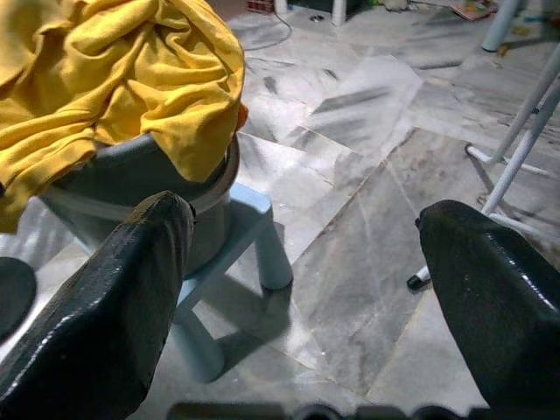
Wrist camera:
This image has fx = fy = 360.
Is the point at (x=181, y=77) nearer the camera than the small pale-blue stool located at (x=249, y=231) is? (yes/no)

yes

I'm checking: the point at (x=283, y=352) further than 1 m from the camera? (yes/no)

no

Estimate the camera's range to the point at (x=360, y=333).

0.803 m

How much extra distance from the camera does the point at (x=323, y=121) have compared with the point at (x=22, y=122)?

0.970 m

